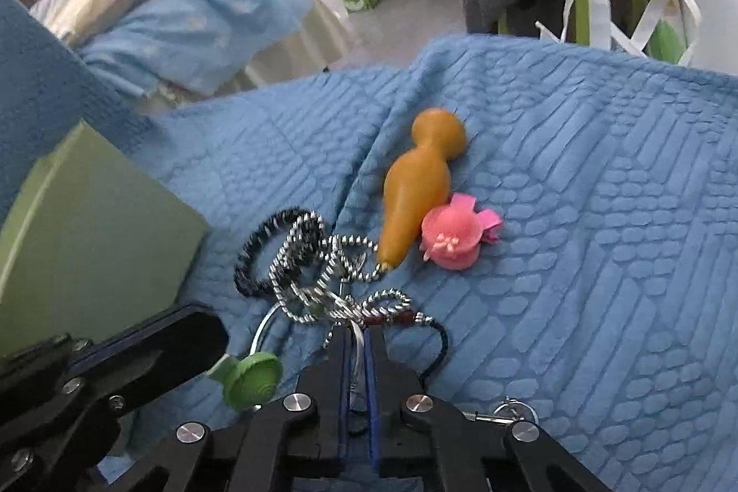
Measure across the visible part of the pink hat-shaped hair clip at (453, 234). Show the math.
True span ≈ 2.7 cm
Edge pixels: (429, 260), (475, 212)
Apparent span = sqrt((475 - 429)^2 + (260 - 212)^2) = 66 px
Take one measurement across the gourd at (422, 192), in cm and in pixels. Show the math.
True span ≈ 2.8 cm
Edge pixels: (386, 174), (443, 203)
Apparent span = sqrt((443 - 386)^2 + (203 - 174)^2) = 64 px
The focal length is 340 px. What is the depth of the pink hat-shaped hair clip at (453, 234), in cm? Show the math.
Distance from the camera = focal length * true span / apparent span = 340 * 2.7 / 66 = 13.9 cm
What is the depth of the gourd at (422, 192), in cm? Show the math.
Distance from the camera = focal length * true span / apparent span = 340 * 2.8 / 64 = 14.9 cm
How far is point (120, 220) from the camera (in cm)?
15.5
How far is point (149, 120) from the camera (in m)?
0.36
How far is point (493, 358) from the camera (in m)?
0.12
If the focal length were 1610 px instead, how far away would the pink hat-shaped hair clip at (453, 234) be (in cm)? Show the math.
Distance from the camera = focal length * true span / apparent span = 1610 * 2.7 / 66 = 65.9 cm
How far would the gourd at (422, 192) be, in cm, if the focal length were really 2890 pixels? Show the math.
Distance from the camera = focal length * true span / apparent span = 2890 * 2.8 / 64 = 126.4 cm
